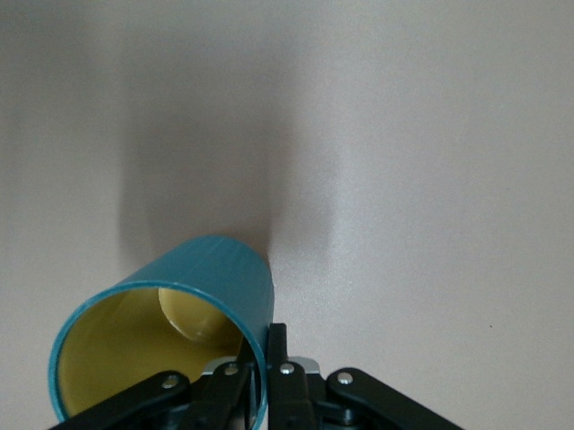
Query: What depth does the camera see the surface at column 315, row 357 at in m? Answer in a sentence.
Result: In camera coordinates, the surface at column 315, row 357 has a depth of 0.23 m.
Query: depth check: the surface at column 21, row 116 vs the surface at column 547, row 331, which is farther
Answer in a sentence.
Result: Between the surface at column 21, row 116 and the surface at column 547, row 331, the object deeper in the scene is the surface at column 547, row 331.
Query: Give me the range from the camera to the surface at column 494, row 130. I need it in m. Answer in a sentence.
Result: Relative to the camera, the surface at column 494, row 130 sits at a depth of 0.21 m.
